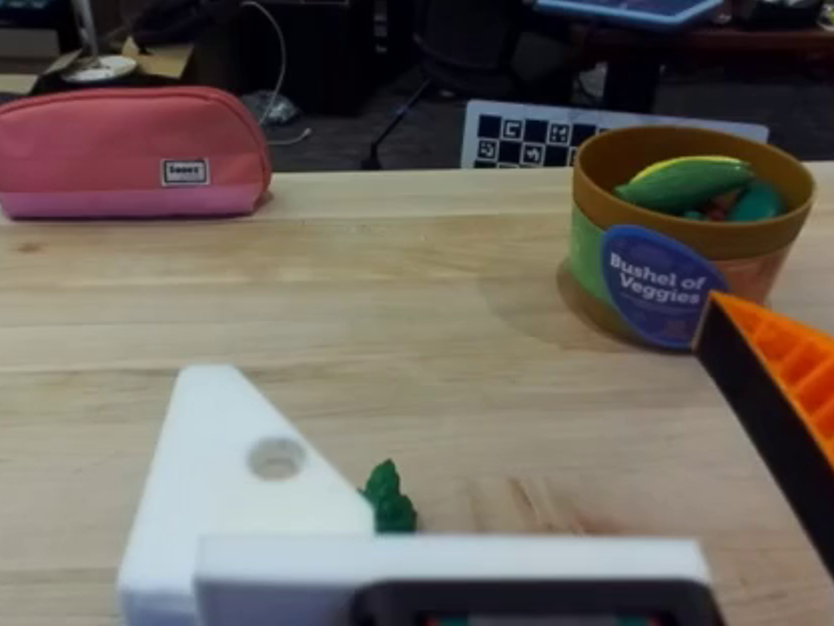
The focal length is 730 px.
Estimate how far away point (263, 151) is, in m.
0.613
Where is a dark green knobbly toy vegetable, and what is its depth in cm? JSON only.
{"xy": [391, 504], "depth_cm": 34.0}
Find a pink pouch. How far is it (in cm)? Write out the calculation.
Position in the image: (93, 153)
Endpoints: (121, 89), (122, 216)
Apparent size = sqrt((122 - 121)**2 + (216 - 89)**2) = 127 px
Actual size ~ 10.1 cm
Depth = focal length * actual size / apparent size = 730 * 10.1 / 127 = 58.1 cm
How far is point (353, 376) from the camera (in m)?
0.441
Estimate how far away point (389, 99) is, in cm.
338.7
